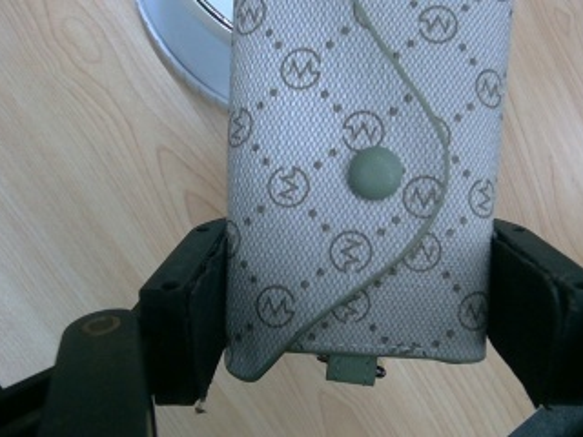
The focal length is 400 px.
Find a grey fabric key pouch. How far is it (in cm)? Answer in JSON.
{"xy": [368, 77], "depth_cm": 7.8}
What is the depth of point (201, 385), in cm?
7.2
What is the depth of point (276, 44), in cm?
7.7
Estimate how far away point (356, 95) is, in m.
0.08
